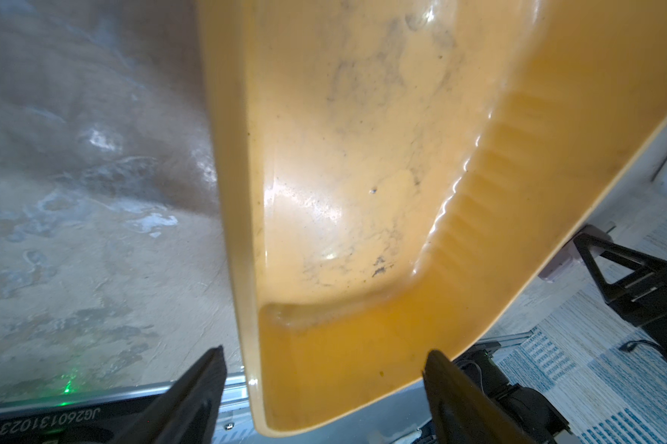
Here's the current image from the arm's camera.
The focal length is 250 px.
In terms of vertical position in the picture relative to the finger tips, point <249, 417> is further down.
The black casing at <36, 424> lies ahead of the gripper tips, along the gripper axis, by 20 millimeters.
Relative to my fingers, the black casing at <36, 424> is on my left.
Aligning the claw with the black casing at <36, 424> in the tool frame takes 175 millimeters left and 82 millimeters down.
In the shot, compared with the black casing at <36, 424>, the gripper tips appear higher.
